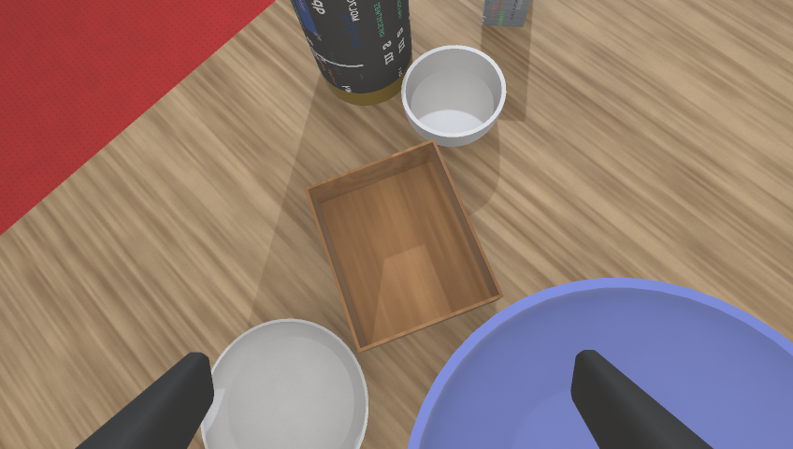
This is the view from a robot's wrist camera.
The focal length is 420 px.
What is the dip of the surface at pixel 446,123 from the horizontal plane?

0°

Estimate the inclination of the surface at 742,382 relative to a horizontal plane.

42°

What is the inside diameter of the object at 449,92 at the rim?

5.8 cm

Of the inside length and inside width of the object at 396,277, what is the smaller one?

7.7 cm

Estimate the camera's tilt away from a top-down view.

16°

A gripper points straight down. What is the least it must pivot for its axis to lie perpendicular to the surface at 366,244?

0°

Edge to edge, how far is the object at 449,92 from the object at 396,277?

0.6 cm

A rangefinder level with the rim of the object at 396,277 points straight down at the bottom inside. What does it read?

2.7 cm

